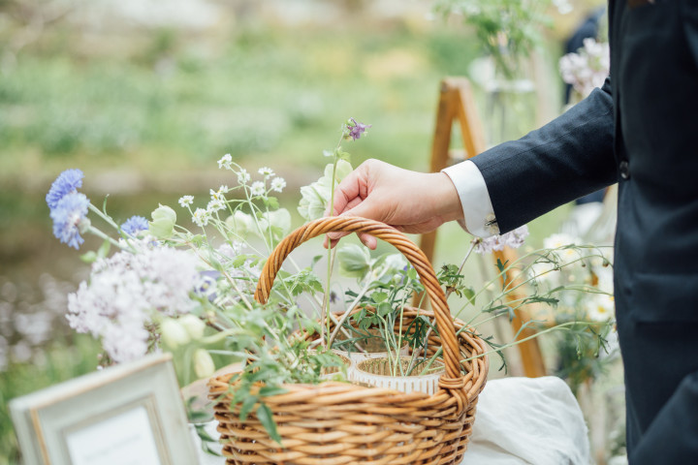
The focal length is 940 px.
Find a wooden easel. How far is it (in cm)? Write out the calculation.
Position in the image: (440, 159)
Edge pixels: (443, 80), (530, 377)
Size in the image = sqrt((530 - 443)^2 + (377 - 80)^2) = 309 px
Actual size ≈ 56.4 cm
Depth = focal length * actual size / size in the image = 940 * 56.4 / 309 = 171.6 cm
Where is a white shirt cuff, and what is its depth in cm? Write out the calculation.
Position in the image: (473, 200)
Edge pixels: (460, 163), (487, 236)
Size in the image = sqrt((487 - 460)^2 + (236 - 163)^2) = 78 px
Actual size ≈ 9.2 cm
Depth = focal length * actual size / size in the image = 940 * 9.2 / 78 = 110.9 cm
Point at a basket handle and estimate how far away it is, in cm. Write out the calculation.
Position in the image: (406, 251)
Edge pixels: (296, 230), (455, 328)
Size in the image = sqrt((455 - 296)^2 + (328 - 230)^2) = 187 px
Actual size ≈ 18.3 cm
Depth = focal length * actual size / size in the image = 940 * 18.3 / 187 = 92.0 cm
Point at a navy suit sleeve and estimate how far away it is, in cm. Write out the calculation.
Position in the image: (552, 163)
Edge pixels: (493, 205), (612, 118)
Size in the image = sqrt((612 - 493)^2 + (205 - 118)^2) = 147 px
Actual size ≈ 17.0 cm
Depth = focal length * actual size / size in the image = 940 * 17.0 / 147 = 108.7 cm
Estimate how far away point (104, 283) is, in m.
0.791
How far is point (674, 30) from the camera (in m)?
0.830
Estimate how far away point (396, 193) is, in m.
1.084
